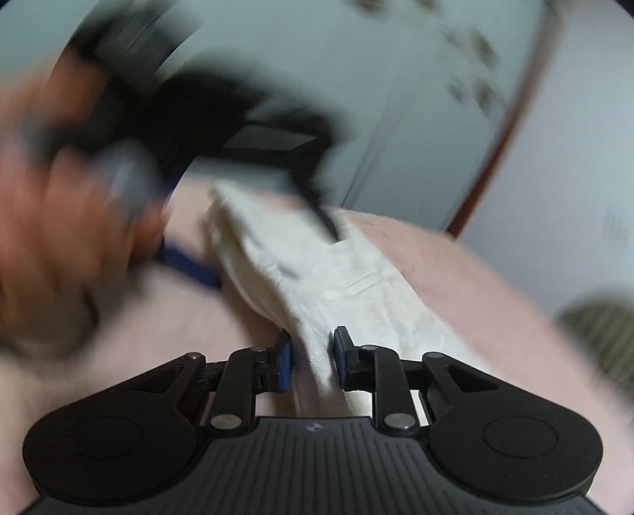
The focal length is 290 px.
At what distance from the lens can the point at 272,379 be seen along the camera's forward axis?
3.52 inches

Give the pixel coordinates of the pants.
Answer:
(341, 285)

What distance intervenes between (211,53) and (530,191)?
1.402 metres

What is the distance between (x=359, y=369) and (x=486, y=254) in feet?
4.819

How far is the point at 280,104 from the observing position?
0.129 m

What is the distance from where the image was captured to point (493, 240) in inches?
49.97

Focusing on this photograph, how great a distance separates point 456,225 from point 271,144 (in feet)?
4.844

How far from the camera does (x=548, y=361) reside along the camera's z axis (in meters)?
0.338

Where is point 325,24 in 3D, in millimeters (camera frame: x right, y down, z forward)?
(21, -562, 510)

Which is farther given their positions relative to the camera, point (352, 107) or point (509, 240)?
point (509, 240)

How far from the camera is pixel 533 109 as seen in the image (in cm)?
103.9

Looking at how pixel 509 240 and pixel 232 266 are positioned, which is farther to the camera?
pixel 509 240

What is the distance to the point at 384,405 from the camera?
0.062m

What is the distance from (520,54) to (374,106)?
992 mm

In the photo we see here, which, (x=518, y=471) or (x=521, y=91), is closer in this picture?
(x=518, y=471)

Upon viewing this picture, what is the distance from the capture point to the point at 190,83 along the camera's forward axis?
0.113 metres

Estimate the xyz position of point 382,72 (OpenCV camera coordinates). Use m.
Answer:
(0.183, -0.541, 0.672)

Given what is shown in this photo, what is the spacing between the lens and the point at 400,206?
1.100 meters
